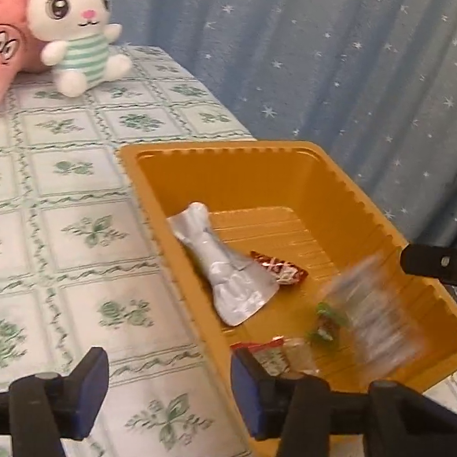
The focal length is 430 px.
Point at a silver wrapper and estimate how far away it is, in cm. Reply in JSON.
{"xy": [242, 284], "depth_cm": 32.8}
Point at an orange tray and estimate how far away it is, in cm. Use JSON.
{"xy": [284, 201], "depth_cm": 43.8}
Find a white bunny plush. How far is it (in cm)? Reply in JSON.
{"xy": [69, 7], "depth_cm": 44.7}
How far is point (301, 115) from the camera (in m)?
0.881
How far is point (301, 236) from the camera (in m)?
0.414
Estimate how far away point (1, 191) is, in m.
0.372
